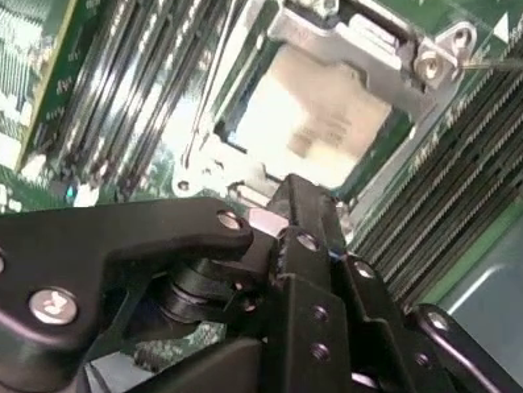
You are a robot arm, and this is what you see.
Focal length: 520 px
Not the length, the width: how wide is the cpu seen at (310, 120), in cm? Roughly 4cm.
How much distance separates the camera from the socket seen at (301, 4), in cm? Roughly 16cm.
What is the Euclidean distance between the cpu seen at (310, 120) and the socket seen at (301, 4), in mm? Roughly 37mm.
